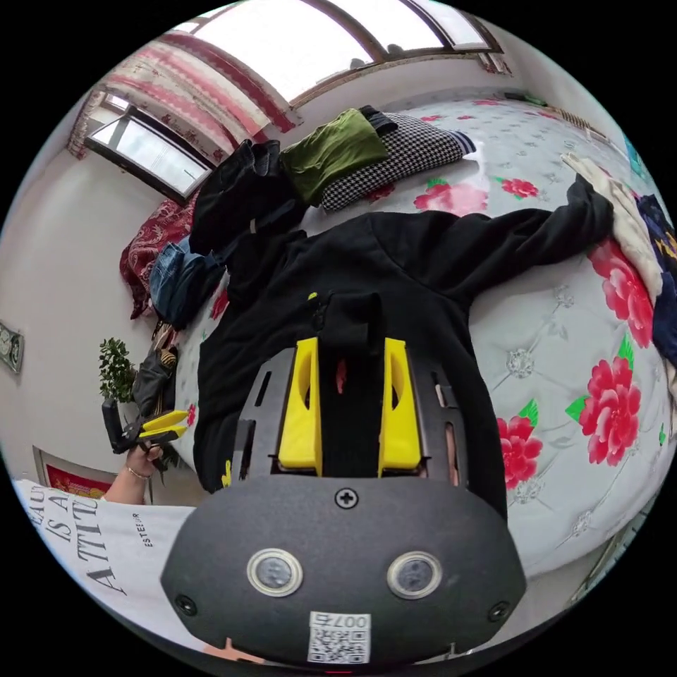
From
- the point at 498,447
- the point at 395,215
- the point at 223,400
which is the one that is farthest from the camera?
the point at 223,400

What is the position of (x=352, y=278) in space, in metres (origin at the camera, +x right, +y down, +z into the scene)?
(0.029, -0.121, 0.348)

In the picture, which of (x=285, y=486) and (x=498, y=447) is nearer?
(x=285, y=486)

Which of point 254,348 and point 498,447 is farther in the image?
point 254,348

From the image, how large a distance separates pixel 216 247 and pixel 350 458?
2.558ft

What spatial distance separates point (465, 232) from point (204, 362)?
0.691m

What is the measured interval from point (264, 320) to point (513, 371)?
474mm

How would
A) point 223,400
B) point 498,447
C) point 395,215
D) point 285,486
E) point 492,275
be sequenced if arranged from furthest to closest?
point 223,400, point 395,215, point 492,275, point 498,447, point 285,486

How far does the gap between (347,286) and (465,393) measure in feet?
0.841

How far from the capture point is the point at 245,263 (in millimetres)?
503

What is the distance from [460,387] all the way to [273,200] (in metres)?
0.691

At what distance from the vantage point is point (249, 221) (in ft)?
1.814

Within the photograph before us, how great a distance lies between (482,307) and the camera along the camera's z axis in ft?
0.745

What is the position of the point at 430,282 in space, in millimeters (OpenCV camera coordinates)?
(131, -87, 252)

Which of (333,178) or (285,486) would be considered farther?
(333,178)

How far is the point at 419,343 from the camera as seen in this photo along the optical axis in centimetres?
24.1

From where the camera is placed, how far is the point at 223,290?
767 millimetres

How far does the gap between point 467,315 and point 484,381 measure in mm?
86

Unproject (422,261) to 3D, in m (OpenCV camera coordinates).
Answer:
(0.130, -0.127, 0.270)

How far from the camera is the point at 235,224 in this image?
21.49 inches

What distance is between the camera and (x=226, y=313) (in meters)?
0.578

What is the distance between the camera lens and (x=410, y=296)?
0.882 feet

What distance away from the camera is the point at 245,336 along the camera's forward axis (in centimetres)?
46.2
